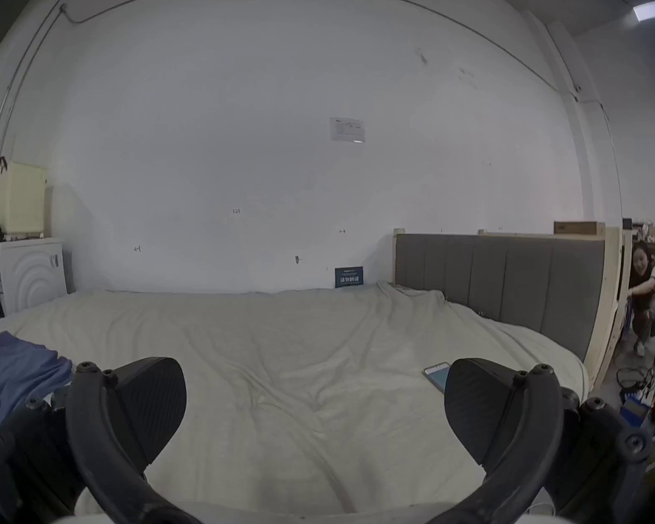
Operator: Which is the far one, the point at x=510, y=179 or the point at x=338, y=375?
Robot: the point at x=510, y=179
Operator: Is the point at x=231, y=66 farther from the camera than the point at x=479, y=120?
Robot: no
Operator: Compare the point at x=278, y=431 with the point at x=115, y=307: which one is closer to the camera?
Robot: the point at x=278, y=431
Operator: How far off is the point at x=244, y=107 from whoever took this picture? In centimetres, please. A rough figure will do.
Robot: 116 cm
